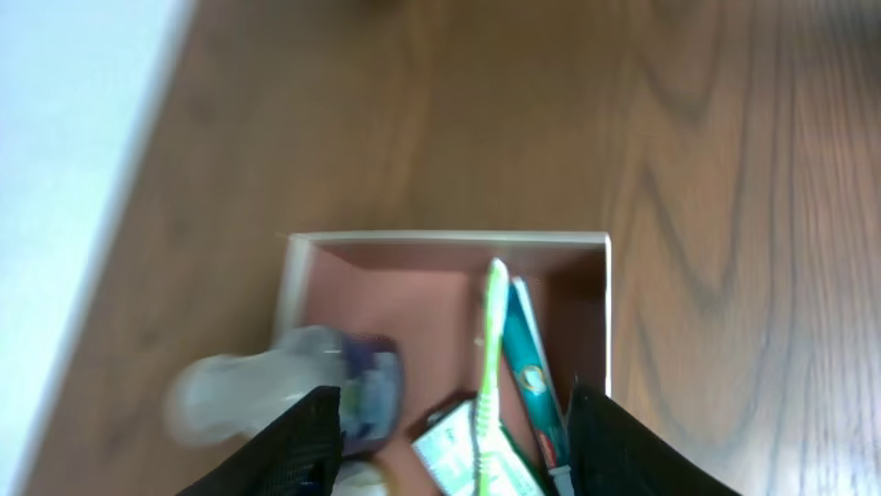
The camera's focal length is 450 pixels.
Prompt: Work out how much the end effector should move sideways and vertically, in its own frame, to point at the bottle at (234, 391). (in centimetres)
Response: left: 9.5 cm and down: 7.7 cm

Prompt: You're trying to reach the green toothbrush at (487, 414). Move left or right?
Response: right

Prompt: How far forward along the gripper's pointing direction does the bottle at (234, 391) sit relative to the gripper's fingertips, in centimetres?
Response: 8.4 cm

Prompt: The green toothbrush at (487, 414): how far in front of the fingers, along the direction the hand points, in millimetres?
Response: 133 mm

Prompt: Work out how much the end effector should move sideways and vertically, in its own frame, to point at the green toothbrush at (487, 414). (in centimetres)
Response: right: 2.9 cm and down: 14.2 cm

